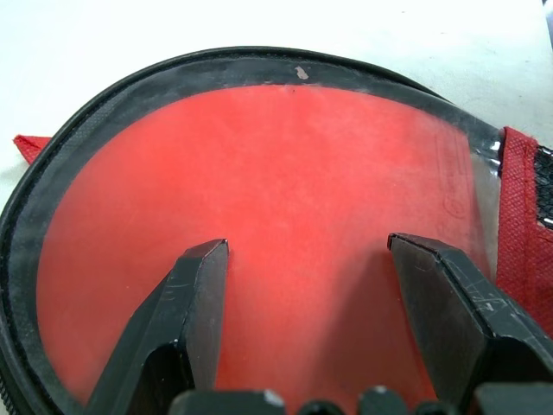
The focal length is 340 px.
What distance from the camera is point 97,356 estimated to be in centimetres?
8.8

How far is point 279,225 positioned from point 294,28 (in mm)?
126

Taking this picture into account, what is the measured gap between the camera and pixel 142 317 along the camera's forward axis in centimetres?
6.5

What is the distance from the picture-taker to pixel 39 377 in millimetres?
82

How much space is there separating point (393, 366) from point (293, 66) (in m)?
0.125

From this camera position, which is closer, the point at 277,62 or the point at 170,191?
the point at 170,191

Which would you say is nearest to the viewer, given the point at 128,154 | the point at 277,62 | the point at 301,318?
the point at 301,318

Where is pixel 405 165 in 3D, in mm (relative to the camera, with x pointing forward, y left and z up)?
(128, -49, 17)

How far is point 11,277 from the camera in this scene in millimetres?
94

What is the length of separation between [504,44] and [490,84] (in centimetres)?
3.9

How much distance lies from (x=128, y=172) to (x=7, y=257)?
43 mm

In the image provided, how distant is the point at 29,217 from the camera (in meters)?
0.105

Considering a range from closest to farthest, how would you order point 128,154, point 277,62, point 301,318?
1. point 301,318
2. point 128,154
3. point 277,62

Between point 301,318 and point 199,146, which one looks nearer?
point 301,318

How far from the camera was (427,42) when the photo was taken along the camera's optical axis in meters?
0.185

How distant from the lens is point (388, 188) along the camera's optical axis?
12.2cm

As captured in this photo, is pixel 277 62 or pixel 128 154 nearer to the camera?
pixel 128 154

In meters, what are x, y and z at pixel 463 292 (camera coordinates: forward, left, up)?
(0.067, -0.037, -0.017)

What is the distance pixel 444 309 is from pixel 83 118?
13.0 cm

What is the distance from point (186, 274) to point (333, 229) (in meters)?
0.055

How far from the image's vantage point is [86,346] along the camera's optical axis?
0.089 metres

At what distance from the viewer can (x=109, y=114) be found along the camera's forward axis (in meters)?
0.126

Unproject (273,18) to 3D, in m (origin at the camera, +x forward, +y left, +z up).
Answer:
(0.187, 0.002, 0.107)
